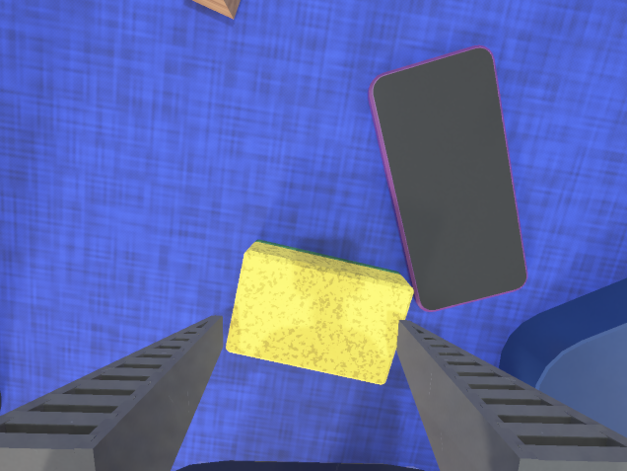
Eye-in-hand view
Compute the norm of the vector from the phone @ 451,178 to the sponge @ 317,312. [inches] 4.2
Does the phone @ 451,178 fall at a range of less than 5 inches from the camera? No
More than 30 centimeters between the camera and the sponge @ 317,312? No
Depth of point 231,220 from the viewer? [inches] 7.7
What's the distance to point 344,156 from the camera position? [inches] 7.4
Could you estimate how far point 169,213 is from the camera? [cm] 19.5
